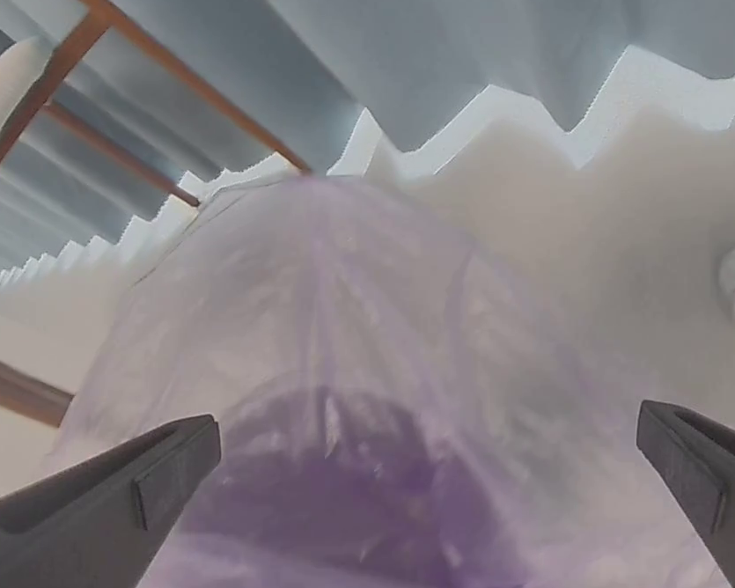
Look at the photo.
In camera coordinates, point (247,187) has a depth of 80.7 centimetres.
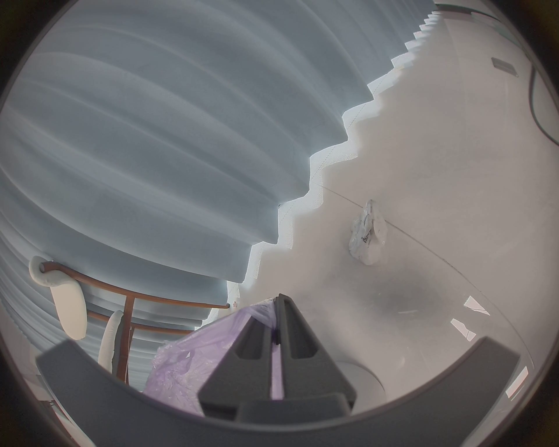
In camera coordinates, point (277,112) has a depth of 34.2 centimetres.
